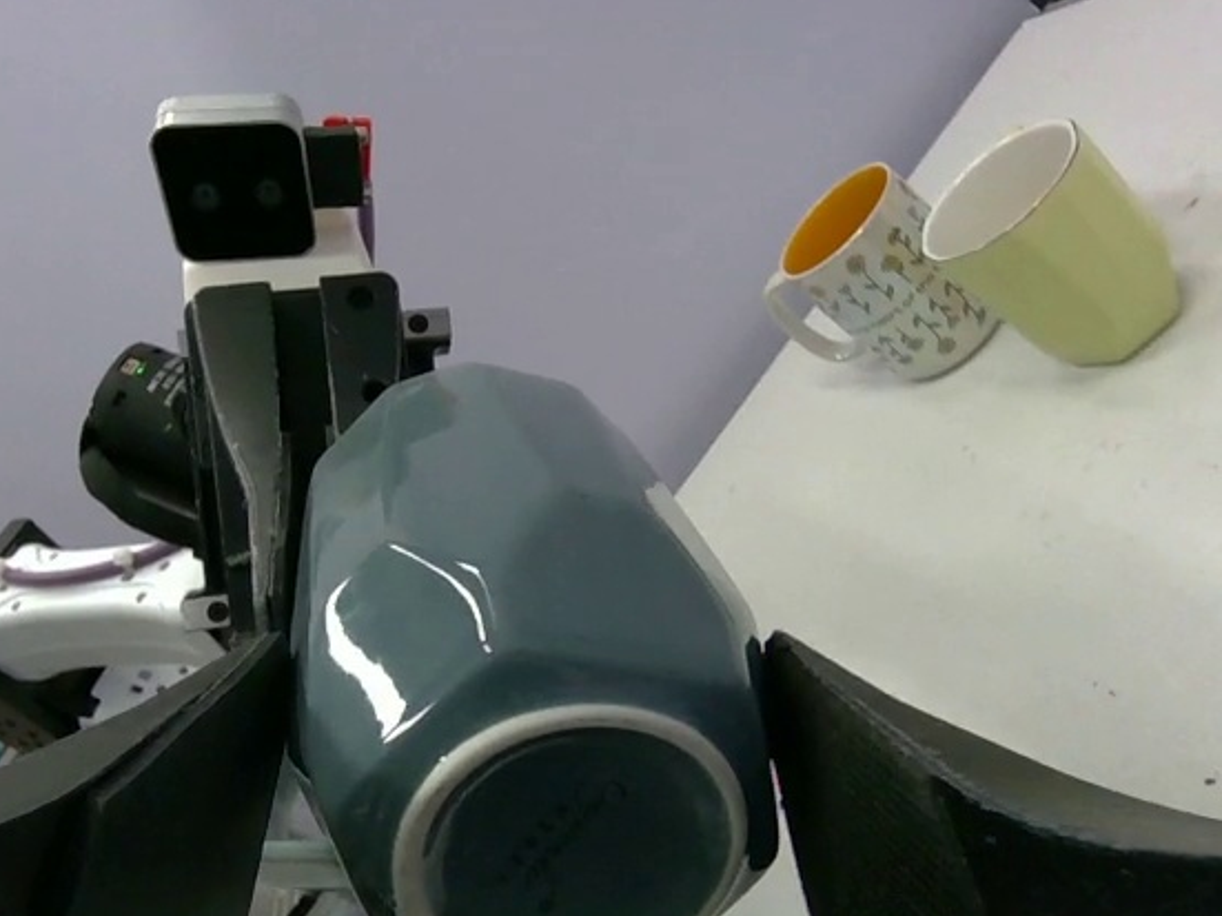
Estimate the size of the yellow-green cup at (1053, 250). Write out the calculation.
Actual size ≈ 12.7 cm
Edge pixels: (975, 161), (1139, 348)
Size in the image = √((1139 − 975)² + (348 − 161)²) = 249 px
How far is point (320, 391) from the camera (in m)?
0.244
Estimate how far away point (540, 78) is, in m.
0.713
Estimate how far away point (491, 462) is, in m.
0.136
